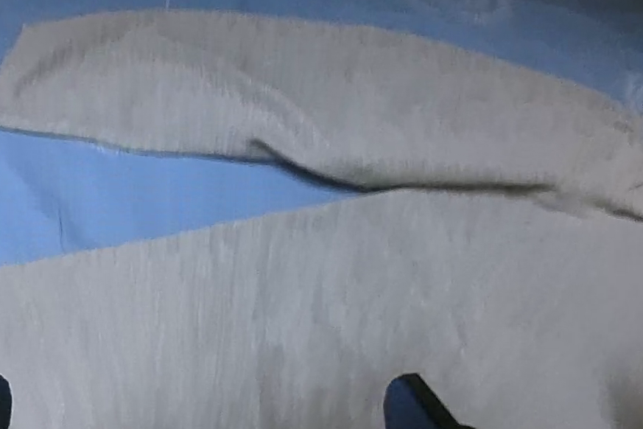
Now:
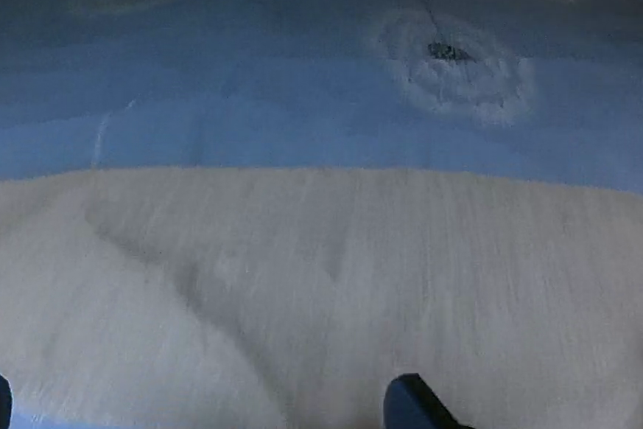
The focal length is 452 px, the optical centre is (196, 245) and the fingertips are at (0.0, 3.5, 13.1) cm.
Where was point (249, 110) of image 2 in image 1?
out of view
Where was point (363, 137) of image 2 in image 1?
[370, 10]
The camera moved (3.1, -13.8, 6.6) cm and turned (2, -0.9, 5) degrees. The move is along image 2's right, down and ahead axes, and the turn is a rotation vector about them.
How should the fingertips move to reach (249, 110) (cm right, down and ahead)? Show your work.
Match in image 1: out of view, so can't triangulate
Depth ≈ 32.0 cm
Right of the camera ≈ 3.9 cm
Down from the camera ≈ -9.9 cm
From the fingertips = (right, down, depth) − fingertips = (3.9, -9.9, 32.0) − (0.0, 3.5, 13.1) = (3.9, -13.4, 18.9) cm
Would closing now pinch that exact spot? no
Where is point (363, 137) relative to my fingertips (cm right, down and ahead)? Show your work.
Match in image 1: (370, 10)
Lens distortion: too large to triangulate
Depth ≈ 29.4 cm
Right of the camera ≈ 11.7 cm
Down from the camera ≈ -7.5 cm
From the fingertips = (right, down, depth) − fingertips = (11.7, -7.5, 29.4) − (0.0, 3.5, 13.1) = (11.7, -11.0, 16.3) cm
Would closing now pinch that exact spot? no
